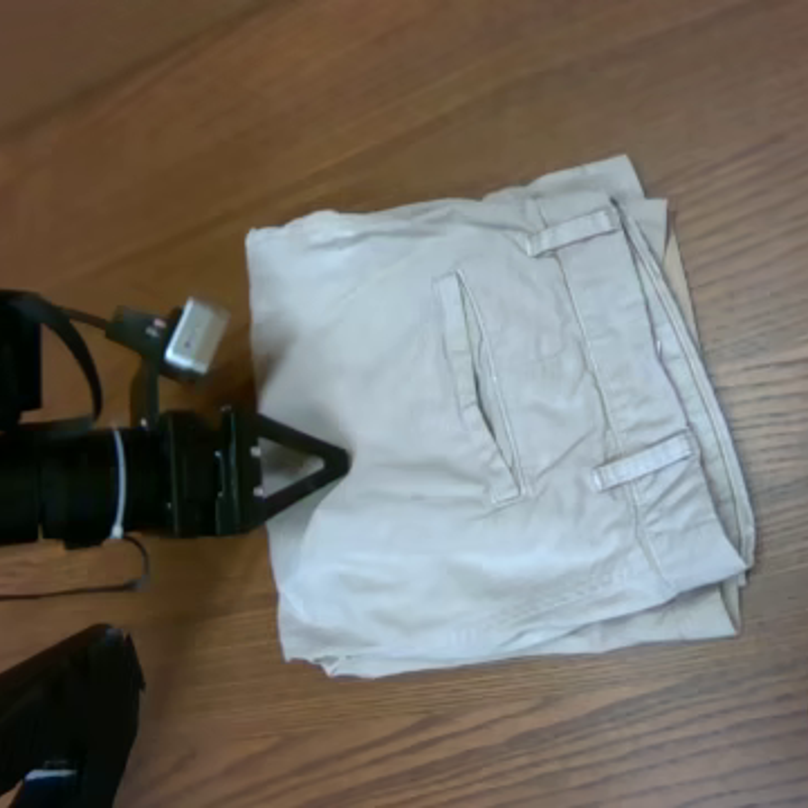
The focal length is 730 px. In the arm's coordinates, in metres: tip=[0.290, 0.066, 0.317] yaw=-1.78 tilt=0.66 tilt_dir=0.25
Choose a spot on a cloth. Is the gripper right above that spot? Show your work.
Cloth: pixel (530, 528)
Going straight down, the gripper lands at: (667, 554)
Offset right in the image ≈ -0.070 m
Offset up in the image ≈ 0.012 m
Image right, in the arm's axes = (cos(yaw), sin(yaw)) = (cos(-1.78), sin(-1.78)) = (-0.208, -0.978)
Image up, in the arm's axes = (-sin(yaw), cos(yaw)) = (0.978, -0.208)
Move = offset right × image right + offset up × image up = -0.070 × (-0.208, -0.978) + 0.012 × (0.978, -0.208) = (0.026, 0.066) m
New position = tip + move = (0.290, 0.066) + (0.026, 0.066) = (0.316, 0.132) m
Length of the move = √(0.026² + 0.066²) = 0.071 m
Lined up (within 0.02 m)? 0.071 ≥ 0.02, so no
